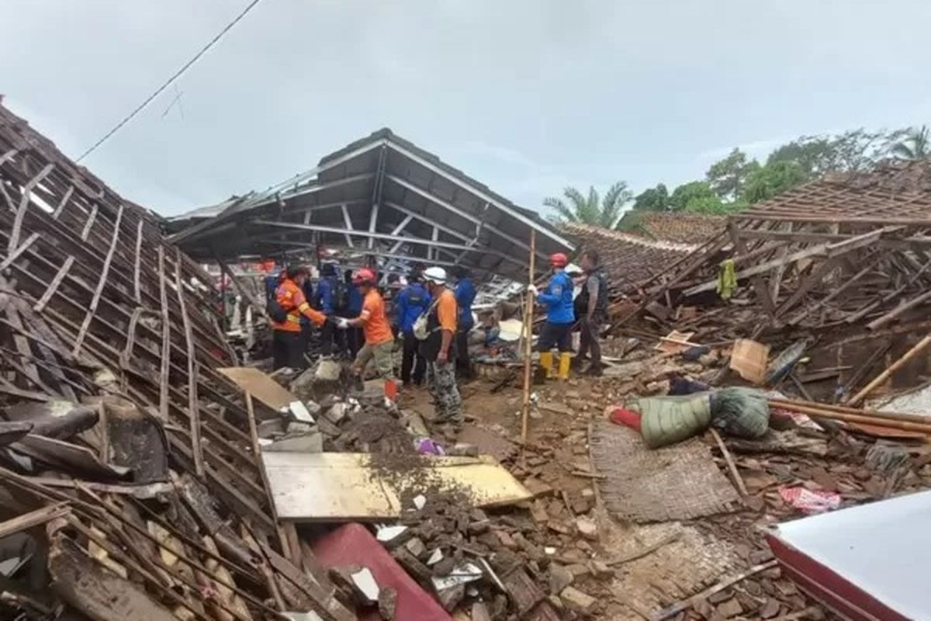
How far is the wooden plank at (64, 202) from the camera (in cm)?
716.6
